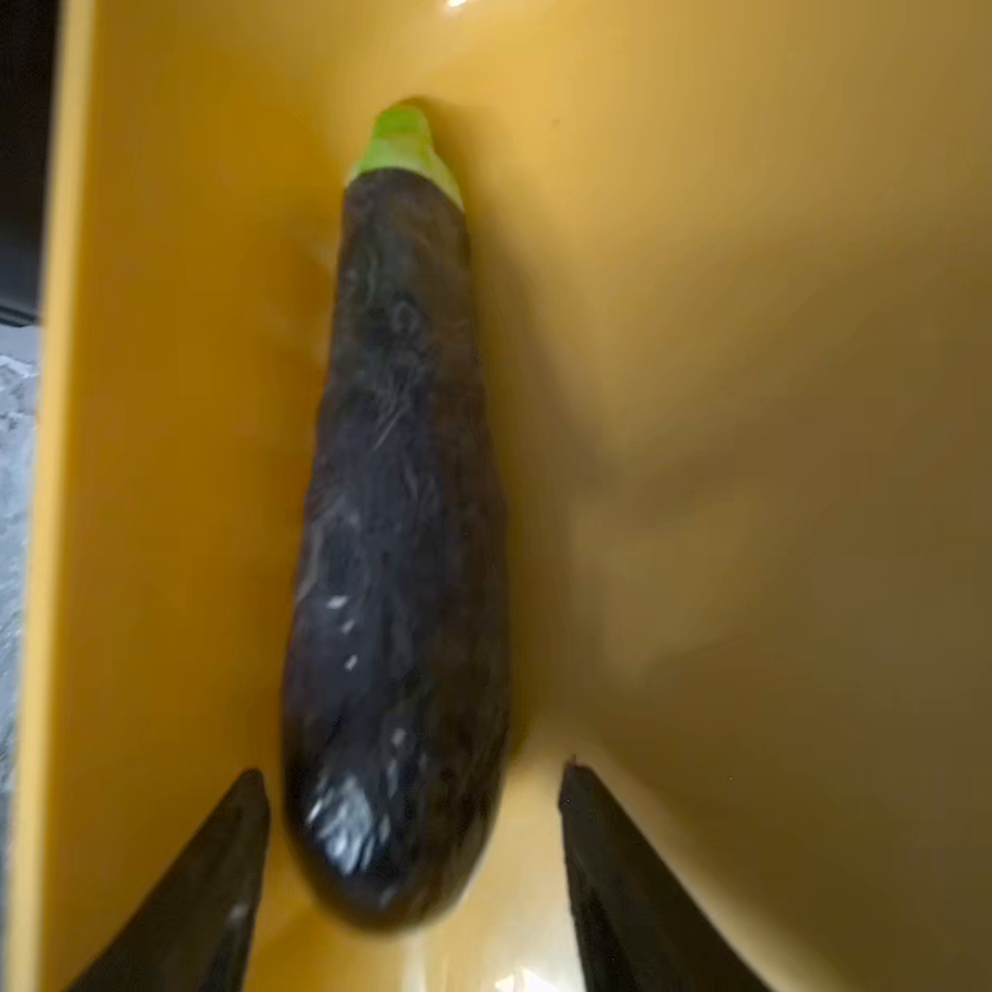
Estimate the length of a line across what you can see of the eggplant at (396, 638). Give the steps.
True size: about 13.8 cm
Endpoints: (390, 929), (409, 106)
Apparent size = sqrt((409 - 390)^2 + (929 - 106)^2) = 823 px
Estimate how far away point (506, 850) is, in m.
0.113
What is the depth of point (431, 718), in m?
0.083
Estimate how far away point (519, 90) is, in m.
0.124
